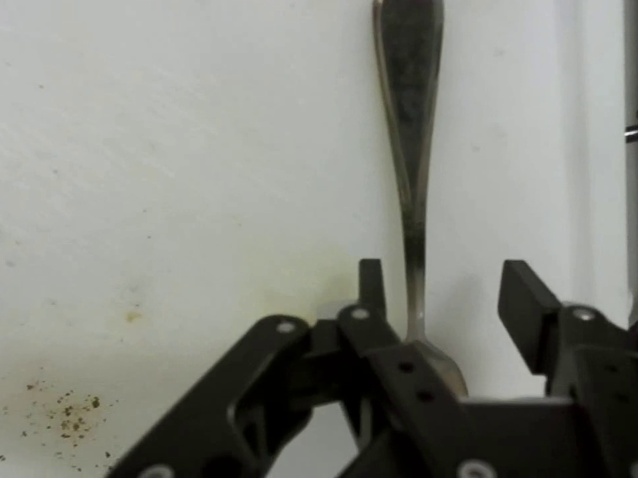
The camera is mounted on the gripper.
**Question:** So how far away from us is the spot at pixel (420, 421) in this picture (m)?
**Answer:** Approximately 0.079 meters.

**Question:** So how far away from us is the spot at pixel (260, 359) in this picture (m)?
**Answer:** Approximately 0.106 meters.

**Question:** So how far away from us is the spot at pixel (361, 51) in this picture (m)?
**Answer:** Approximately 0.158 meters.

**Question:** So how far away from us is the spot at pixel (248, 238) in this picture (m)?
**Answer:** Approximately 0.183 meters.

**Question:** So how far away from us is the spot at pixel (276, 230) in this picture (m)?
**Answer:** Approximately 0.181 meters.

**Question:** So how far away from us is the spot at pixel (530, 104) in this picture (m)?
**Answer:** Approximately 0.160 meters.

